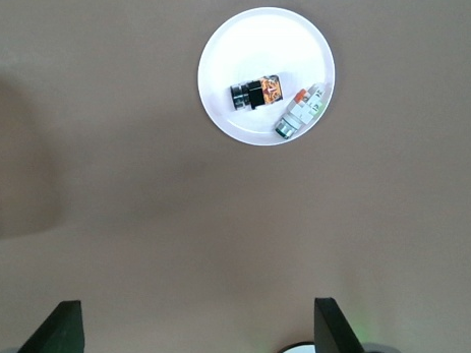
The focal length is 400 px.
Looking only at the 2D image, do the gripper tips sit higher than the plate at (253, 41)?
no
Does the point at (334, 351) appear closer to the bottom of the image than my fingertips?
yes
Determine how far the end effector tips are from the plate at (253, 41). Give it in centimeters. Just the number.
43.4
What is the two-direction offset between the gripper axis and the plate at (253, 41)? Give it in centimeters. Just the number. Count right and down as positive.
(5.5, -18.1)
